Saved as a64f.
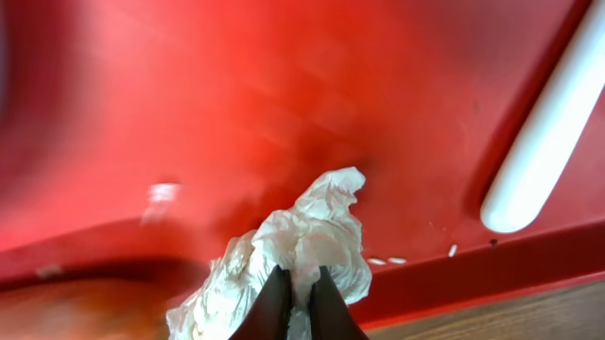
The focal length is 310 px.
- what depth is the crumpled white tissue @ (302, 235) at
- around 9 centimetres
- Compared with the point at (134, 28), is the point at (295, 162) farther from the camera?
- yes
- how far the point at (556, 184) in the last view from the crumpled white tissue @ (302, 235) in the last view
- around 10 centimetres
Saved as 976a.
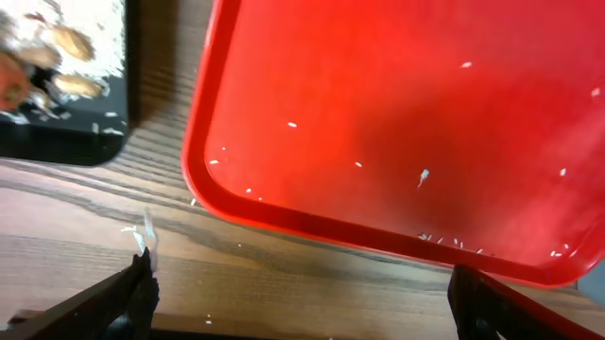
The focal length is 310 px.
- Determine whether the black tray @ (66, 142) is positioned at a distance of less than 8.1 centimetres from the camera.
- no
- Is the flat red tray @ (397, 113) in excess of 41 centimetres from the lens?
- no
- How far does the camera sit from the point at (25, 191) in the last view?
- around 23 centimetres
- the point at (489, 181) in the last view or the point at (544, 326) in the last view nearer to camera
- the point at (544, 326) in the last view
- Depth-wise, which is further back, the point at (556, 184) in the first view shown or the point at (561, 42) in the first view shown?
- the point at (556, 184) in the first view shown
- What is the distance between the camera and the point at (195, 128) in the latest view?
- around 21 centimetres
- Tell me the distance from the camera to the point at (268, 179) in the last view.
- around 24 centimetres
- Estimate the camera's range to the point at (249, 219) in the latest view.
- around 24 centimetres
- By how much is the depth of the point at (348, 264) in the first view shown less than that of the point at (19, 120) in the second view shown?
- 12 centimetres
